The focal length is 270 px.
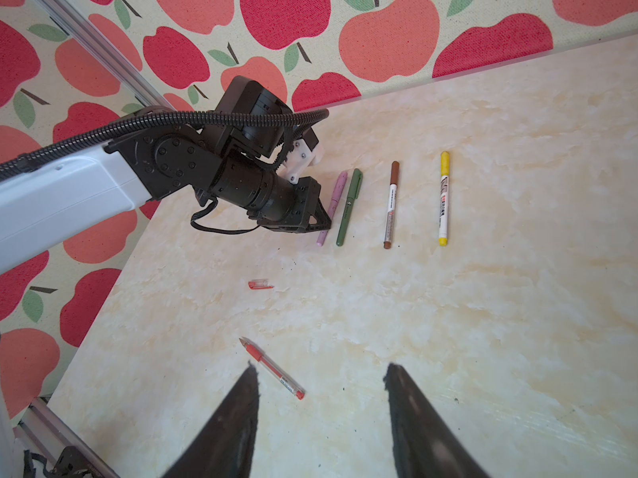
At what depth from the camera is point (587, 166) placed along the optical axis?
0.313m

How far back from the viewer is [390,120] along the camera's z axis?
0.494m

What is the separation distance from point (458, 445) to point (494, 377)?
27.0 centimetres

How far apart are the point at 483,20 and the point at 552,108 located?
0.186m

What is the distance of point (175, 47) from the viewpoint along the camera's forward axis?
636mm

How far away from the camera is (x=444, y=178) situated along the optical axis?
1.242ft

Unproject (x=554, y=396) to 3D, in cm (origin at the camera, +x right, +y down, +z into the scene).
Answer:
(21.7, 13.5, 24.9)

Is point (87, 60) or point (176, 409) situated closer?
point (176, 409)

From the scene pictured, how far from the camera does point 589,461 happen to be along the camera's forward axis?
0.225 metres

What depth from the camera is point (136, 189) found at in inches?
9.39

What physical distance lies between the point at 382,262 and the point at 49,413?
72.9cm

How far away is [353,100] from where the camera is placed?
599mm

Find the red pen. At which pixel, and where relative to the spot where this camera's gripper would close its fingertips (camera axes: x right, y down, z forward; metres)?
[272,369], offset (-0.064, 0.125, 0.287)

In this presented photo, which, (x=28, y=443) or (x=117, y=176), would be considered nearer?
(x=117, y=176)

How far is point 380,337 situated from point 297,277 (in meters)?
0.158

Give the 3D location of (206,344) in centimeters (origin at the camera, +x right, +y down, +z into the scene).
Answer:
(-18.9, 16.5, 46.1)

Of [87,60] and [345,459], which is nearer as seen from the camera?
[345,459]

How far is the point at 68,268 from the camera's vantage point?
64.7 cm
